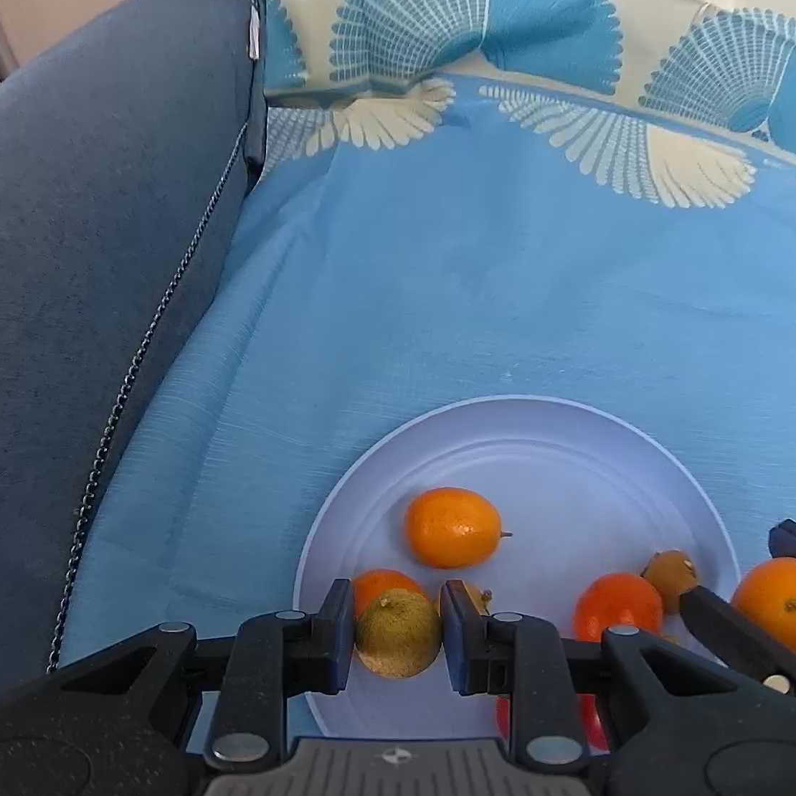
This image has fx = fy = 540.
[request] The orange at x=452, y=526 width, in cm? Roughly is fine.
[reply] 4 cm.
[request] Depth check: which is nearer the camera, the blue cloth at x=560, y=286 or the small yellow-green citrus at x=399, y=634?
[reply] The small yellow-green citrus.
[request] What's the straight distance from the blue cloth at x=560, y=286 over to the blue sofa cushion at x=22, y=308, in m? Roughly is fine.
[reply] 0.28 m.
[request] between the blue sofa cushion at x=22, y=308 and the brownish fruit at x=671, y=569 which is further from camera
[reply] The brownish fruit.
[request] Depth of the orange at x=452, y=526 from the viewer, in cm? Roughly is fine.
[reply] 21 cm.
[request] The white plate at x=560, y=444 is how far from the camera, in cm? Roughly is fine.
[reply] 24 cm.
